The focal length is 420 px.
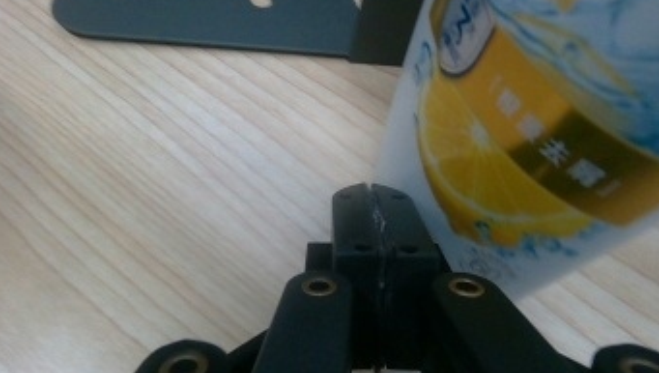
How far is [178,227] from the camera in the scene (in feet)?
0.358

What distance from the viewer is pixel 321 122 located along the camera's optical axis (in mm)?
134

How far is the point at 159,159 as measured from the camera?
0.119m

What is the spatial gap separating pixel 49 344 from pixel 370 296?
0.237ft

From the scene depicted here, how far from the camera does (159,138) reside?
0.123 meters

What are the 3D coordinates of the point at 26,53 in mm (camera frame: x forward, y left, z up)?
(134, 97, 43)

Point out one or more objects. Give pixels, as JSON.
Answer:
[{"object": "blue-capped lemon-label bottle", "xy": [555, 107]}]

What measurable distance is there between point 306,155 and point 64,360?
79 mm

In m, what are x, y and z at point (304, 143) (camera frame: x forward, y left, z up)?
(0.129, 0.008, 0.013)

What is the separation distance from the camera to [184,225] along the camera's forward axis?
0.110 meters

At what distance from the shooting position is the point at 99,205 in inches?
4.31

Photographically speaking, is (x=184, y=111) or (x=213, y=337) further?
(x=184, y=111)

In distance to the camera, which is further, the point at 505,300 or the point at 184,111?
the point at 184,111

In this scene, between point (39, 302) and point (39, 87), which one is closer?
point (39, 302)

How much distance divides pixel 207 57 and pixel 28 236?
0.077 metres

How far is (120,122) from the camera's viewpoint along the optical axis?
124 millimetres

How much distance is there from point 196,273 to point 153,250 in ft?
0.042

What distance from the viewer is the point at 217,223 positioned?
11.1 centimetres
